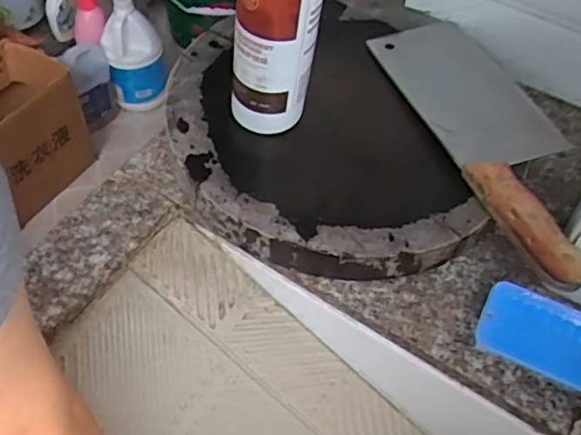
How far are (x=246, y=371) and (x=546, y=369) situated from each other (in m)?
0.230

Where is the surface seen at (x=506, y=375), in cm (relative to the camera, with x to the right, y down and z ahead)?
(15.8, 11.6, 45.2)

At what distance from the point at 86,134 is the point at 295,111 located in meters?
1.073

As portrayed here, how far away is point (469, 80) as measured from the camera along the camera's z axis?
61.4 cm

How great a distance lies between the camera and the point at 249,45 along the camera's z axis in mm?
463

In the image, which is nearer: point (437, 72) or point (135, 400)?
point (135, 400)

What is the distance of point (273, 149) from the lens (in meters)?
0.550

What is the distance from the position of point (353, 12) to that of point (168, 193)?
306mm

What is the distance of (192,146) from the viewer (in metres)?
0.516

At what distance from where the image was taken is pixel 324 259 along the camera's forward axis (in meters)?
0.471

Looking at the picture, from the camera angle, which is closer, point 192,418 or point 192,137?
point 192,418

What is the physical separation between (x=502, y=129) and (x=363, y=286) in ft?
0.704

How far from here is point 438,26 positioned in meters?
0.658

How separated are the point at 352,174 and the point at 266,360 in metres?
0.179

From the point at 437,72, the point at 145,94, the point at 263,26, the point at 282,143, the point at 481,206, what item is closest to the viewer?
the point at 263,26

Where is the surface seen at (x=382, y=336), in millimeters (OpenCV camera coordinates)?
(72, 94, 482)

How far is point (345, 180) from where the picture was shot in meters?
0.540

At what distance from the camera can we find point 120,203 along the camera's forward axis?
52.0 cm

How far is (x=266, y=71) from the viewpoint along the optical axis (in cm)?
47.4

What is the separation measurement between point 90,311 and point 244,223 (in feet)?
0.470

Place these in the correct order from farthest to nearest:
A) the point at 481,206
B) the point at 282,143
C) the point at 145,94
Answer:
the point at 145,94 > the point at 282,143 > the point at 481,206

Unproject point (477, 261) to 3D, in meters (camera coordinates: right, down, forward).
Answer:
(0.154, 0.037, 0.511)

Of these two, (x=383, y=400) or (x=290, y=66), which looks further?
(x=383, y=400)
